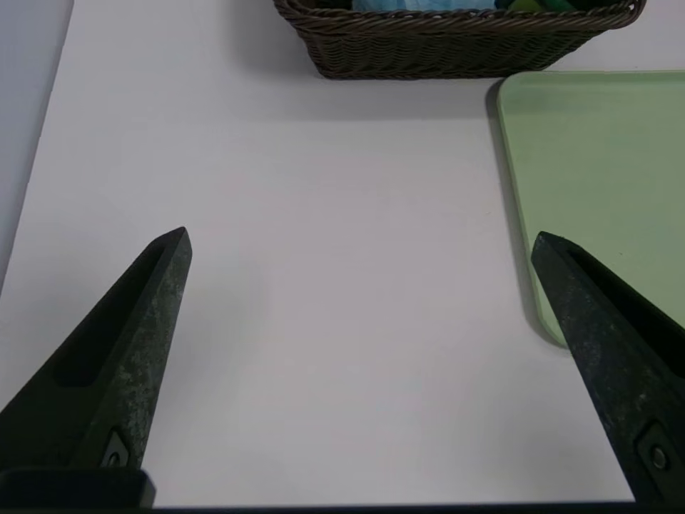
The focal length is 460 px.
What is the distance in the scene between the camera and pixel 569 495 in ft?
1.035

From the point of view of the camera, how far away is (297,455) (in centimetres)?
31.9

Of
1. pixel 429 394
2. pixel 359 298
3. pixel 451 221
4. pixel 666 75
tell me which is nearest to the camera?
pixel 429 394

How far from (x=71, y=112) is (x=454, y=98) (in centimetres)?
36.5

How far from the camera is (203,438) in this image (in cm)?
32.1

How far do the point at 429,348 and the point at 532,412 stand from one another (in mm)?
86

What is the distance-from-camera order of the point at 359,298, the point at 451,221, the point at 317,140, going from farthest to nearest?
the point at 317,140, the point at 451,221, the point at 359,298

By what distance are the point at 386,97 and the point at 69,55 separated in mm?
322

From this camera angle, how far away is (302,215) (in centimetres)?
39.2

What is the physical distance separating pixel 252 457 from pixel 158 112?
0.318m

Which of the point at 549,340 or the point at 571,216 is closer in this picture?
the point at 549,340

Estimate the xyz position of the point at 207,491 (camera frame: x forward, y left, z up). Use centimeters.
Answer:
(30.8, 9.2, -16.0)

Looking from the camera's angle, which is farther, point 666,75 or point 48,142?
point 666,75

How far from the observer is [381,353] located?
0.349 m

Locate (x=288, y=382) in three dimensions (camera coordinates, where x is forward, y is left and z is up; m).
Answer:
(0.338, 0.040, -0.092)

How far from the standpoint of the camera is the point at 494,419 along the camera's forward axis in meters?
0.333

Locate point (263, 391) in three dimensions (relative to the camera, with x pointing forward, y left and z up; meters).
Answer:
(0.335, 0.058, -0.099)

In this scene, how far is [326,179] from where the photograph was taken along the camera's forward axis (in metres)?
0.406

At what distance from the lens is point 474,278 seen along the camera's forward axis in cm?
37.5

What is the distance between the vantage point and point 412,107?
0.440 meters

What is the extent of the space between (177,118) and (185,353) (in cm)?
22.3

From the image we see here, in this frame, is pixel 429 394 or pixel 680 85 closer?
pixel 429 394

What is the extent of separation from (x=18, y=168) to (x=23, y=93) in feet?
0.223
